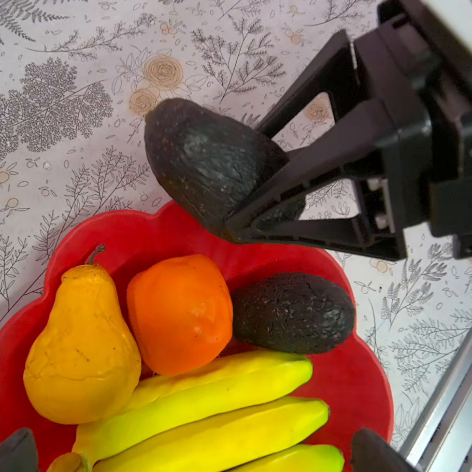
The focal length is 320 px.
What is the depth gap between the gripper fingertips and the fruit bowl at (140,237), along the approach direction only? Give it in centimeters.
Roughly 15.4cm.
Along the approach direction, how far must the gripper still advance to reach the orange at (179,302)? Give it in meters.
Roughly 0.107m.
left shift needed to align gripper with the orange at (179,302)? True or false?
True.
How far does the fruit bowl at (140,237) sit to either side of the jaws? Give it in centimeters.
Left: 4.1cm.
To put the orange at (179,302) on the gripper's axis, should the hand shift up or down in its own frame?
Down.
